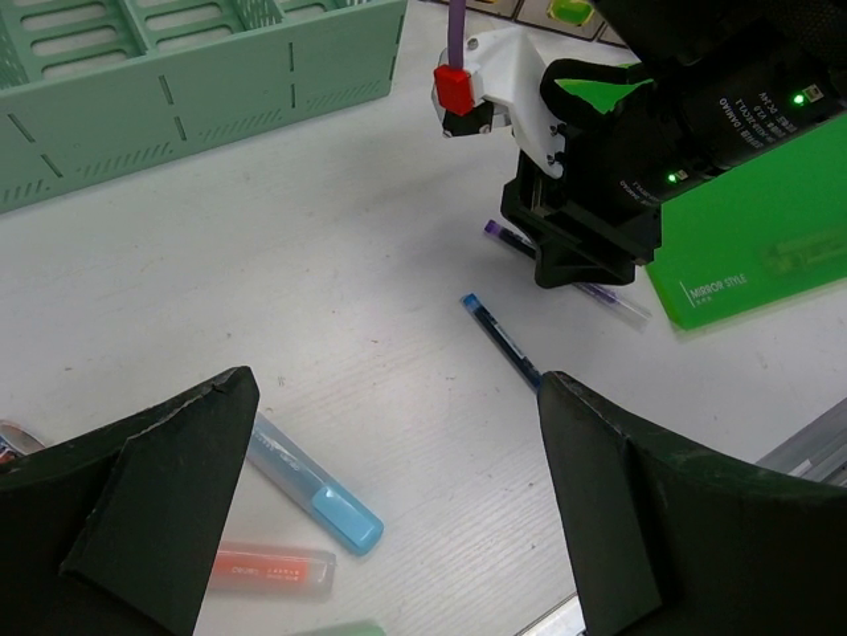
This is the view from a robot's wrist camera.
[INFO] lateral move to align with the blue highlighter at x=316, y=493: 0.051 m to the left
[INFO] end effector advance needed to reach the blue highlighter at x=316, y=493: 0.032 m
